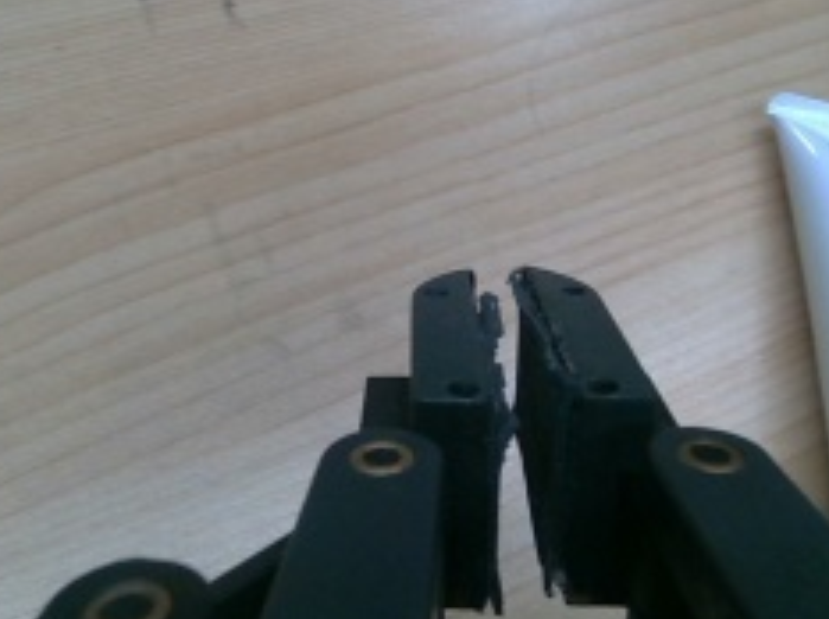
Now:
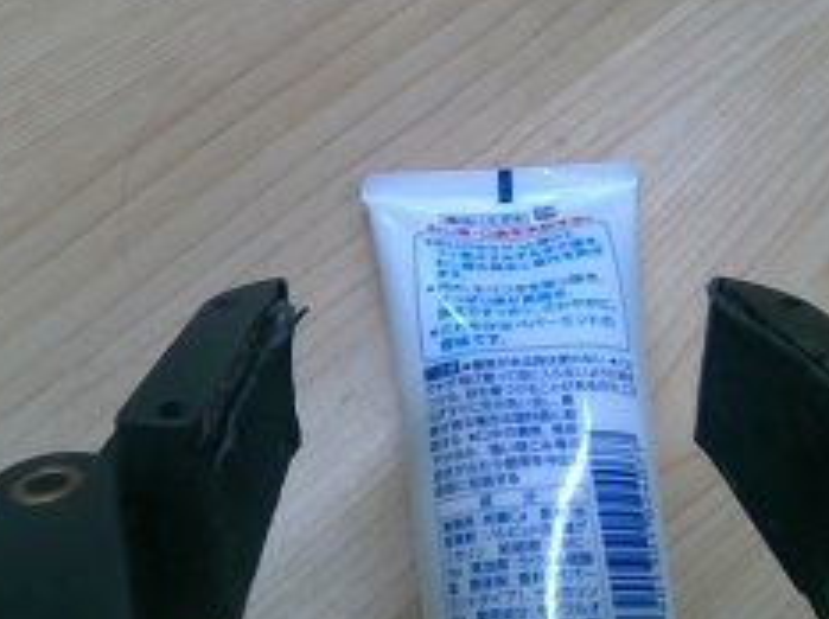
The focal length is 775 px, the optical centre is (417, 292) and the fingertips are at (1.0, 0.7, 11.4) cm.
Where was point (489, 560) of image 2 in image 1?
out of view
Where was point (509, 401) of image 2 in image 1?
out of view
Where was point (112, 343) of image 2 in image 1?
[515, 170]
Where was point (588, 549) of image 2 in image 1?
out of view
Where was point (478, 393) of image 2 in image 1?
out of view
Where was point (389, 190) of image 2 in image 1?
[798, 109]
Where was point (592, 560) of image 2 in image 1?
out of view
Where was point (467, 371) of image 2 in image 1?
out of view
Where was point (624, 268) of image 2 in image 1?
out of view
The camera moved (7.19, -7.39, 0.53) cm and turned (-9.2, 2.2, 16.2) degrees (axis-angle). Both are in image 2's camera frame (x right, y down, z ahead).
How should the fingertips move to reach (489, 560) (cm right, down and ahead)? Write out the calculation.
Same point in image 1: out of view, so can't triangulate
Depth by eye ≈ 12.5 cm
Right of the camera = (x - centre x) · depth / focal length = (489 - 417) · 12.5 / 775 = 1.2 cm
Down from the camera = (y - centre y) · depth / focal length = (560 - 292) · 12.5 / 775 = 4.3 cm
Offset = (right, down, depth) - fingertips = (1.2, 4.3, 12.5) - (1.0, 0.7, 11.4) = (0.2, 3.6, 1.1) cm
Between the fingers? no
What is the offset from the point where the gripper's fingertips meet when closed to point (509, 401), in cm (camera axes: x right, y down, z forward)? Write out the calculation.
Same point in image 1: out of view, so can't triangulate
Depth by eye ≈ 13.9 cm
Right of the camera = (x - centre x) · depth / focal length = (509 - 417) · 13.9 / 775 = 1.7 cm
Down from the camera = (y - centre y) · depth / focal length = (401 - 292) · 13.9 / 775 = 2.0 cm
Offset = (right, down, depth) - fingertips = (1.7, 2.0, 13.9) - (1.0, 0.7, 11.4) = (0.7, 1.3, 2.5) cm
Between the fingers? no
